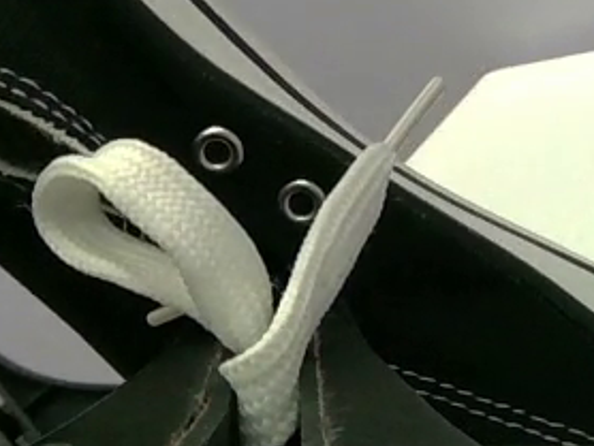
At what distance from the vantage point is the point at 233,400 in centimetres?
9.3

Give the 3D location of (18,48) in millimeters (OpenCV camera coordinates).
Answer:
(-40, -25, 121)

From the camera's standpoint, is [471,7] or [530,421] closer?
[530,421]

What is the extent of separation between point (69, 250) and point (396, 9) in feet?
1.844

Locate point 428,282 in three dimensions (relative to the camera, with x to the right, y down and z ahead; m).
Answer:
(0.021, 0.009, 0.134)

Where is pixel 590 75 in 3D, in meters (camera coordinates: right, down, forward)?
(0.183, -0.092, 0.518)

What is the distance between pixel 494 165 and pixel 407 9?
18.4cm

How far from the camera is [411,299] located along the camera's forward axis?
0.444 feet

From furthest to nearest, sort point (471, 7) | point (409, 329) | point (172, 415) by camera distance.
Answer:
point (471, 7) > point (409, 329) > point (172, 415)

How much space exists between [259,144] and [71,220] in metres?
0.029

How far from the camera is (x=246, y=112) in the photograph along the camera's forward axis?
0.124 m

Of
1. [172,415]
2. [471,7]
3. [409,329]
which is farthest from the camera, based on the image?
[471,7]

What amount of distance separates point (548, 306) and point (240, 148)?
5.4cm

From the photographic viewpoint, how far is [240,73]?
126mm

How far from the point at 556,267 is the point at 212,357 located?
0.209 ft

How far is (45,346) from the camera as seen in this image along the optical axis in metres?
0.815

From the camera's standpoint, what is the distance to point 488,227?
5.42 inches

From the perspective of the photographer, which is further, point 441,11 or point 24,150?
point 441,11

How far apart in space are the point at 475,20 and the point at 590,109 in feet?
0.470

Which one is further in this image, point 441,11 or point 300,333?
point 441,11

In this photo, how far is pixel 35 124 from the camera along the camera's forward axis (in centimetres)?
12.2

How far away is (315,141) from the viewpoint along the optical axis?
0.409ft

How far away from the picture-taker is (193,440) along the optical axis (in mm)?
77
